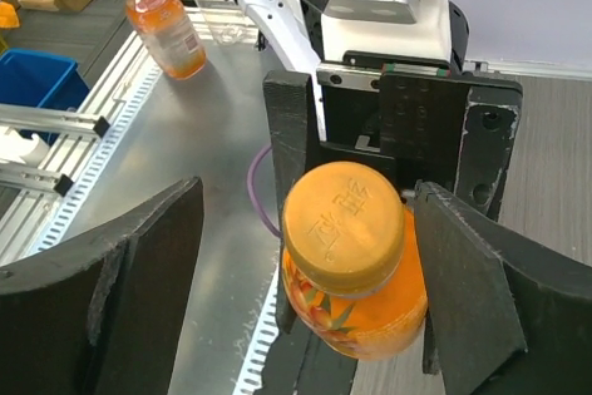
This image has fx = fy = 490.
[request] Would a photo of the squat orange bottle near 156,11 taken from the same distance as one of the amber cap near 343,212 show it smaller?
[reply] No.
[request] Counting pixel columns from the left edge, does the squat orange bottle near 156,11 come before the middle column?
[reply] Yes.
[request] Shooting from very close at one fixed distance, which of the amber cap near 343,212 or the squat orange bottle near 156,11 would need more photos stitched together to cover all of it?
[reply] The squat orange bottle.
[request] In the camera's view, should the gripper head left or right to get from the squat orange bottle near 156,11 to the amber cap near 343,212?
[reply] Right.
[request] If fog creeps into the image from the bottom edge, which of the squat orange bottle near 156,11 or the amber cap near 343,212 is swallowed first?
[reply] The amber cap.
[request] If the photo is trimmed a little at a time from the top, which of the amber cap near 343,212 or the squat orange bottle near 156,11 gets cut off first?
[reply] The squat orange bottle.
